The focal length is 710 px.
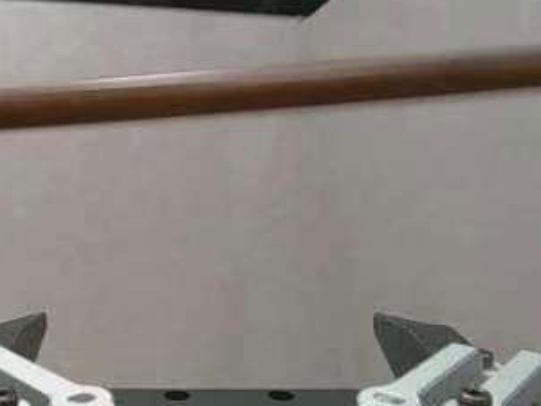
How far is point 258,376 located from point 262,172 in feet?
2.097

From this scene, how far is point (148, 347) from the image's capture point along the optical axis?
81.67 inches

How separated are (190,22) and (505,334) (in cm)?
130.7

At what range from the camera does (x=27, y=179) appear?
1.975 metres

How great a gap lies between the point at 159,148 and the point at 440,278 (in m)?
0.900

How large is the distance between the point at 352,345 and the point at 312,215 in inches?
16.95

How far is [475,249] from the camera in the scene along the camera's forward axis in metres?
1.751

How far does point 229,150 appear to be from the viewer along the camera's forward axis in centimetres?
227.9

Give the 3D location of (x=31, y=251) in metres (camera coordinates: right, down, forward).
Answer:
(-0.680, 0.139, 1.958)

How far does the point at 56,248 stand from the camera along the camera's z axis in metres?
1.992

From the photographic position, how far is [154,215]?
84.07 inches

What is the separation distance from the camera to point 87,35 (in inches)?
83.97

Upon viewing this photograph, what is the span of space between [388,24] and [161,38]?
0.723 meters

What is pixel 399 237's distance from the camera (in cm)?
202.5

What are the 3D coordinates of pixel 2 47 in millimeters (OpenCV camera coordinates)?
(-793, -461, 2000)

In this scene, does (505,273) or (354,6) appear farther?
(354,6)

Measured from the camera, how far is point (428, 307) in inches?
75.23

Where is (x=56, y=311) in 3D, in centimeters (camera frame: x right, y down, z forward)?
(-60.6, 30.7, 196.6)

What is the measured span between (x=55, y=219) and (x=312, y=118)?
36.08 inches
